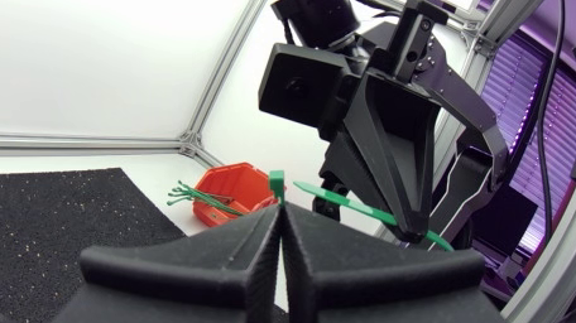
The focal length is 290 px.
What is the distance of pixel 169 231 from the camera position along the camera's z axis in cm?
53.1

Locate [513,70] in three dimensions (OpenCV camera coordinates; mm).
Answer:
(2147, -793, 1986)

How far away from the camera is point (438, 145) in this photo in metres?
0.70

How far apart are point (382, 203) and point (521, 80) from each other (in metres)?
2.94

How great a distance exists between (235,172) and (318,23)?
0.59m

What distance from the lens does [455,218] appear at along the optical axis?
36.4 centimetres

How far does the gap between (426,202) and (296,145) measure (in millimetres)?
774

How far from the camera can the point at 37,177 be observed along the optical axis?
399mm

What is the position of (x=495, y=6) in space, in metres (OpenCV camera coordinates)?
(0.459, -0.320, 0.433)

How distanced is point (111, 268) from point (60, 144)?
689 millimetres

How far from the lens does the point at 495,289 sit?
1.08m

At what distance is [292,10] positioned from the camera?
205 mm

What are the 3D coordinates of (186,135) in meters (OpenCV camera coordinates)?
(-0.359, -0.087, 0.966)

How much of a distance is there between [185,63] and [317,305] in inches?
34.89

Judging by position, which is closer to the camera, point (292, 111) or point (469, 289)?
point (469, 289)

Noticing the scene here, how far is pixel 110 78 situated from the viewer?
23.52 inches

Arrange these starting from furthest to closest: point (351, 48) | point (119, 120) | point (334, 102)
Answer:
1. point (119, 120)
2. point (351, 48)
3. point (334, 102)

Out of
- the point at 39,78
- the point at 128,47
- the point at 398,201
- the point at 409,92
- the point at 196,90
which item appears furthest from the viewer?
the point at 196,90

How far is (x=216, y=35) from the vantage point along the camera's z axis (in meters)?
0.85

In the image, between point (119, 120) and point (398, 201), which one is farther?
point (119, 120)

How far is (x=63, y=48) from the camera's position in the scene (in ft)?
1.44

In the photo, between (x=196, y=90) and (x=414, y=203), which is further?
(x=196, y=90)

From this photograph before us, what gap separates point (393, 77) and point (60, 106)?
693mm
